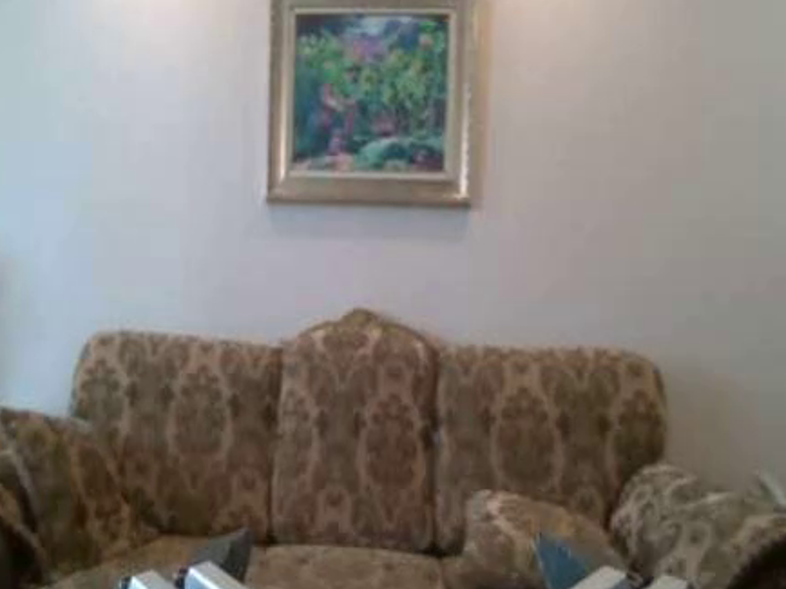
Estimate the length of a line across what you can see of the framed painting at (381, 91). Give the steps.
Actual span ≈ 77.9 cm
Endpoints: (270, 89), (473, 93)
Span in the image = √((473 − 270)² + (93 − 89)²) = 203 px
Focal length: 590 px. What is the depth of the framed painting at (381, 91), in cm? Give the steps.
Distance from the camera = focal length × actual span ÷ span in the image = 590 × 77.9 ÷ 203 = 226.4 cm
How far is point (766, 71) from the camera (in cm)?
214.5
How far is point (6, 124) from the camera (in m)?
2.401
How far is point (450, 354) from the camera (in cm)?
200.3
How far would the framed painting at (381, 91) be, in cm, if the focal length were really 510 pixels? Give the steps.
Distance from the camera = focal length × actual span ÷ span in the image = 510 × 77.9 ÷ 203 = 195.7 cm
